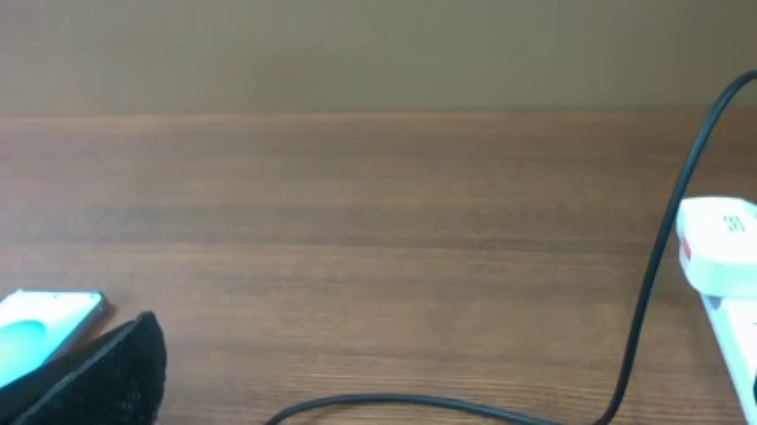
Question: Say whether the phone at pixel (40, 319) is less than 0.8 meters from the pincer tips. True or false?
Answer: True.

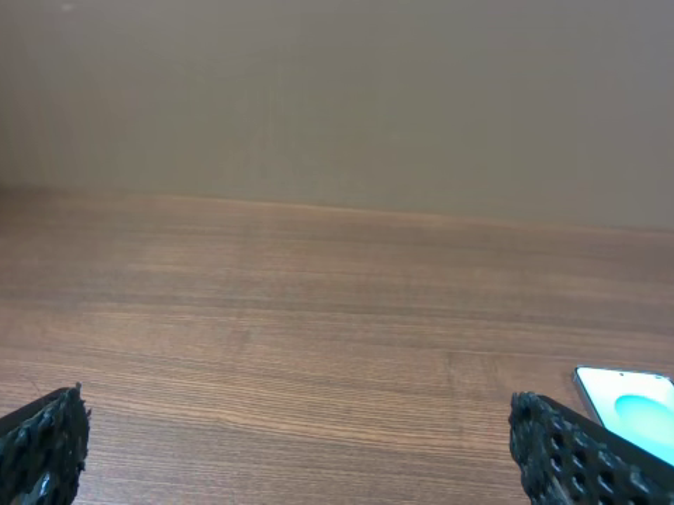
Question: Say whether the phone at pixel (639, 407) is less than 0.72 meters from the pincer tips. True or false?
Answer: True.

